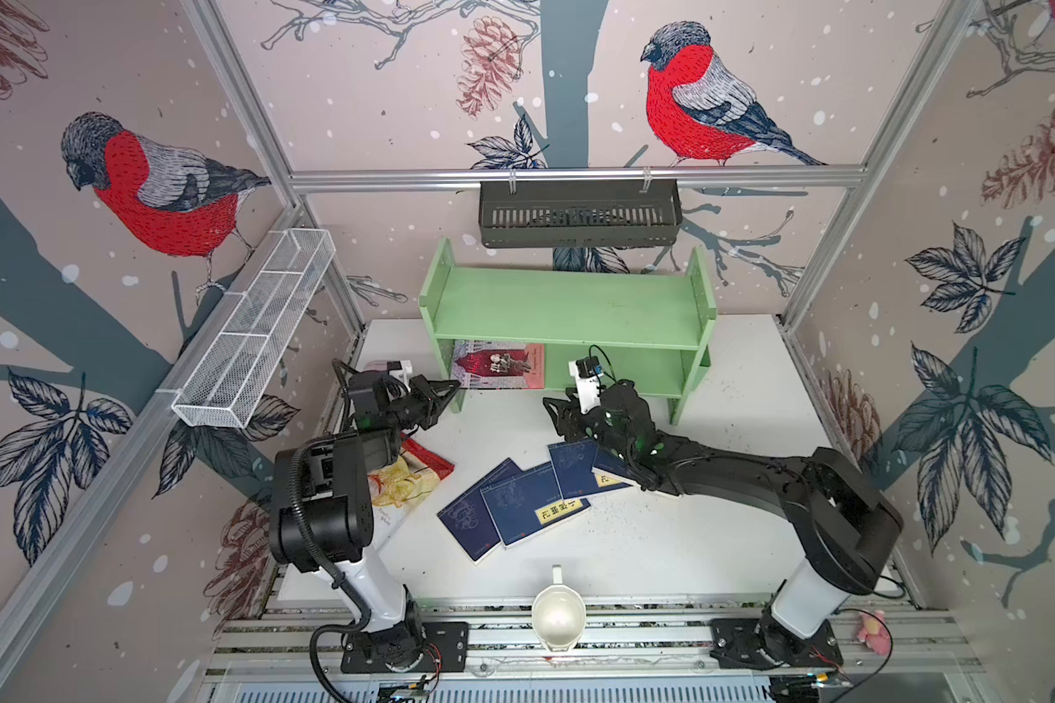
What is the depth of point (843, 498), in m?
0.511
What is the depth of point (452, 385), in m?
0.926
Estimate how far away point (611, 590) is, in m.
0.803
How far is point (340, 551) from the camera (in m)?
0.486
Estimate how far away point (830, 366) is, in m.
1.097
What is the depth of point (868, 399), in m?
0.959
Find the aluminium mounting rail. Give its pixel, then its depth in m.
(874, 643), 0.729 m
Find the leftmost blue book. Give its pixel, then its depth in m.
(467, 518), 0.876 m
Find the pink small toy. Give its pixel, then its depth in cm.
(871, 631), 73.9 cm
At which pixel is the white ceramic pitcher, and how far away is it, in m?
(559, 609), 0.766 m
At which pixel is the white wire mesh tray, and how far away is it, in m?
(237, 360), 0.744 m
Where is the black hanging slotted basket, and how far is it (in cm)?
(513, 212), 95.3 cm
